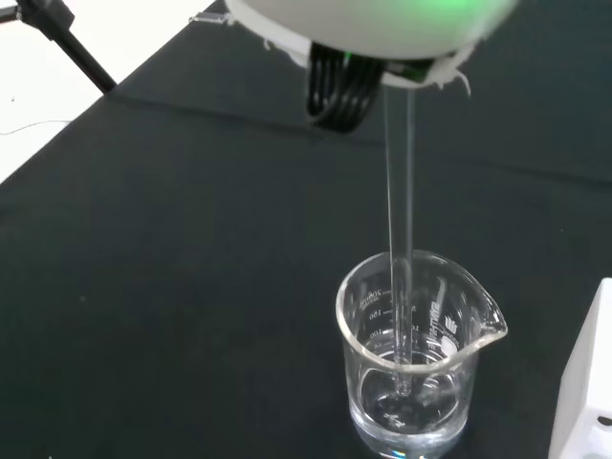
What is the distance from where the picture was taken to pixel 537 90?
1.791 feet

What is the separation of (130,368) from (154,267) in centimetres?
8.5

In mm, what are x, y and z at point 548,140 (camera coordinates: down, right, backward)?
(-76, 200, -493)

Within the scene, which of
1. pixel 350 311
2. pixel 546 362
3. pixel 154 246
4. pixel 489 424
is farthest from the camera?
pixel 154 246

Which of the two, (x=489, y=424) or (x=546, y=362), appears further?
(x=546, y=362)

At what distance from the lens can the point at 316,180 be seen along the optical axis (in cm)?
48.1

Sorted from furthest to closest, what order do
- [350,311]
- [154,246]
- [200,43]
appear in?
[200,43], [154,246], [350,311]

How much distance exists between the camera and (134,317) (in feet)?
1.29

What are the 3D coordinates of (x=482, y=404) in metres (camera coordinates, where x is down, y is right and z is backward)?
(0.098, 0.097, -0.329)

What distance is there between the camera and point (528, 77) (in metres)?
0.56

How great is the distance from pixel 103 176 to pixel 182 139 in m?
0.08

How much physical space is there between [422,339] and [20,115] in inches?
80.30

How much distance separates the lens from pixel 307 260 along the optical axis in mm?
419

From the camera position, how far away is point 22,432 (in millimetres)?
342

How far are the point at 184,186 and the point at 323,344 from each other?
19.9 centimetres

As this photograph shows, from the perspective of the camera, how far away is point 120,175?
0.51 meters

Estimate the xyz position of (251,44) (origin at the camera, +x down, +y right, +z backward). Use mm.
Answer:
(-210, -65, -662)

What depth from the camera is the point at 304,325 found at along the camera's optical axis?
1.240ft

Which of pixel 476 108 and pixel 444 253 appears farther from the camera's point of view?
pixel 476 108

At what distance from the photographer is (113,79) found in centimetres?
63.7

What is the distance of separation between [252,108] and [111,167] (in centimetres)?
14.4

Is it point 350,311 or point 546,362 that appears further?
point 546,362

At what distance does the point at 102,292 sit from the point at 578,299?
1.045ft
